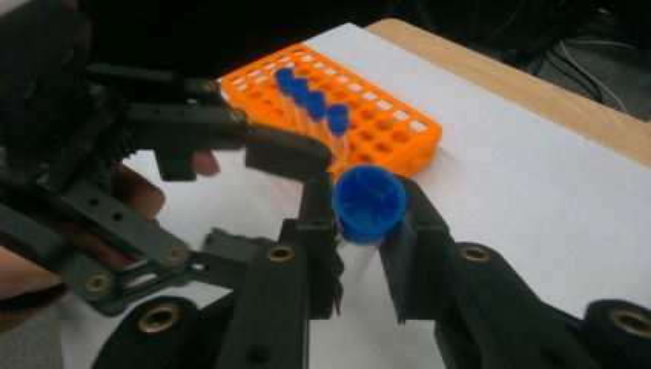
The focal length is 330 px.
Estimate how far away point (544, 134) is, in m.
0.353
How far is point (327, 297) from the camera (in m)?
0.079
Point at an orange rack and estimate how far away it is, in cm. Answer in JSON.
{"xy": [393, 134], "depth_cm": 30.8}
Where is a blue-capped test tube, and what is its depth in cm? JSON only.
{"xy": [338, 109], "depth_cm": 23.2}
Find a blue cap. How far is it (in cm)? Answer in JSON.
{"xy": [369, 197], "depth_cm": 8.9}
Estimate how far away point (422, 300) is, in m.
0.080
